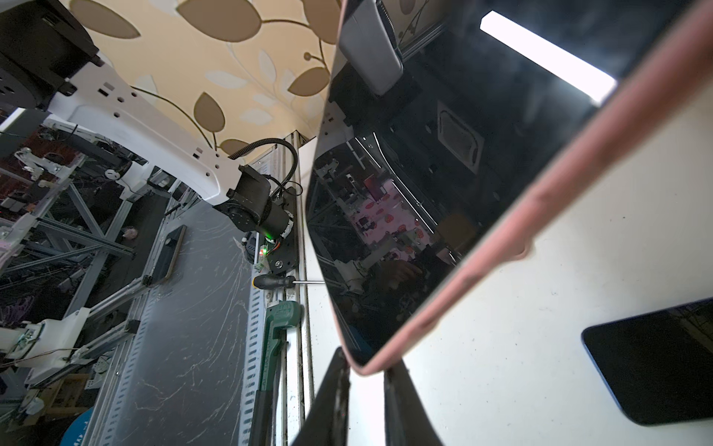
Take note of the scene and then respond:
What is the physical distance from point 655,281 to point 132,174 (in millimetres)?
1592

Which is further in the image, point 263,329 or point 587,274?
point 263,329

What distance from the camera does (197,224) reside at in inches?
28.54

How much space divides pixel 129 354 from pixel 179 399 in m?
0.26

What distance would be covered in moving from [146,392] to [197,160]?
0.47 meters

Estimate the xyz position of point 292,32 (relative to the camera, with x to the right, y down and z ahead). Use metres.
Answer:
(-0.160, -0.380, 0.549)

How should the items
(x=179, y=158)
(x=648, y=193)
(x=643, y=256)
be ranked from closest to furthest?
(x=643, y=256) → (x=648, y=193) → (x=179, y=158)

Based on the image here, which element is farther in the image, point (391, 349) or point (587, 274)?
point (587, 274)

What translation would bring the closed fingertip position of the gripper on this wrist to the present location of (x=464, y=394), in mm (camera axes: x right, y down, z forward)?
(105, 125, 169)

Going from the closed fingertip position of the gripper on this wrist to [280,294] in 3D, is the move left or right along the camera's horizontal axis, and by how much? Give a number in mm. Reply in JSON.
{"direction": "left", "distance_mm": 151}

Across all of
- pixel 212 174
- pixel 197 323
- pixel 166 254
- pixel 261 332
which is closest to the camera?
pixel 212 174

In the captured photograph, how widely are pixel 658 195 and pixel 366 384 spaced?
38.1 centimetres

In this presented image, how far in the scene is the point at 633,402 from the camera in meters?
0.20

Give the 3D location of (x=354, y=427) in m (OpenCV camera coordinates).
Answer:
(-0.013, 0.234, 0.298)

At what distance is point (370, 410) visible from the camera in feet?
0.98

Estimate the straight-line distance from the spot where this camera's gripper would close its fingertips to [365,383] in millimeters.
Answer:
264

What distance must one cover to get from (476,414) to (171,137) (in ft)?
1.55

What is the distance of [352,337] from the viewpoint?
0.08m

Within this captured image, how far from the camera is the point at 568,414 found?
0.733ft

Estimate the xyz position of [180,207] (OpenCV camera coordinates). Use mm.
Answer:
(-628, -29, 846)

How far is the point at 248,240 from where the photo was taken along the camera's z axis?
53.5 cm

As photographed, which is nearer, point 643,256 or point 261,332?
point 643,256

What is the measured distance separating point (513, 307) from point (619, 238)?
12.7 cm

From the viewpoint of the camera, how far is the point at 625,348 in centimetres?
22.1

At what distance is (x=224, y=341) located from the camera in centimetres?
45.9

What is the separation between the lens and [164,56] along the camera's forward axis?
53.3 centimetres

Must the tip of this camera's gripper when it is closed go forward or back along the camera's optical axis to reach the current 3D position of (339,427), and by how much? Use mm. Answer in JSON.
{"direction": "back", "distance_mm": 26}
